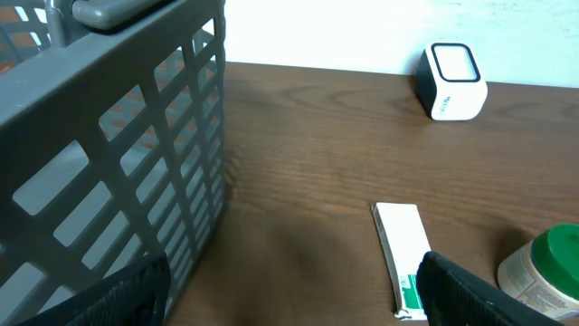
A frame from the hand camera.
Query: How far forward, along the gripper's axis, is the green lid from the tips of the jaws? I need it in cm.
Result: 13 cm
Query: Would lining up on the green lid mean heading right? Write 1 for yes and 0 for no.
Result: 1
